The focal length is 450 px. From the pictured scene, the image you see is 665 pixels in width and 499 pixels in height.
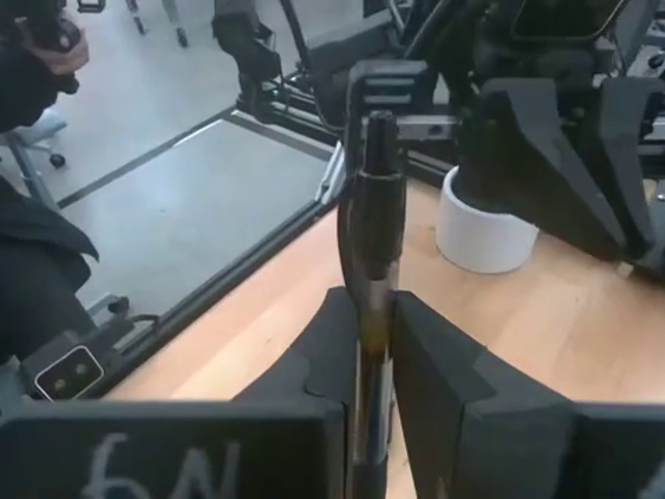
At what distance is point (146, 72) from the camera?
10.172ft

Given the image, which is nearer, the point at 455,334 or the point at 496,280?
the point at 455,334

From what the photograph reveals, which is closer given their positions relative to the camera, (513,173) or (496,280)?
(513,173)

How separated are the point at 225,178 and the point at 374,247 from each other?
7.055 feet

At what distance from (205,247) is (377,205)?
1.792m

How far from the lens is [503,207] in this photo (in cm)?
20.3

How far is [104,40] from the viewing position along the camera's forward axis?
3.533 metres

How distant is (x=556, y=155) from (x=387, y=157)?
11.5 centimetres

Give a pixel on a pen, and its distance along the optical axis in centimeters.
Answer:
[370,264], 9.5 centimeters

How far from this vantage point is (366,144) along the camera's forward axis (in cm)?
8.8

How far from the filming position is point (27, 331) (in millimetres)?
552

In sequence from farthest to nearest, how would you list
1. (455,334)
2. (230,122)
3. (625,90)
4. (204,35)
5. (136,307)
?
1. (204,35)
2. (230,122)
3. (136,307)
4. (625,90)
5. (455,334)

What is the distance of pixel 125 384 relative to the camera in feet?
1.275

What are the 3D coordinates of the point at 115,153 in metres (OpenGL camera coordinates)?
(-1.160, 0.515, -2.347)

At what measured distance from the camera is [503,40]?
200mm

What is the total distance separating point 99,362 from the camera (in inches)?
14.72

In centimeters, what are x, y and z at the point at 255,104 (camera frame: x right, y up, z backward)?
(-12.4, 23.2, -71.3)

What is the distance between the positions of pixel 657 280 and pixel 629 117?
331 millimetres
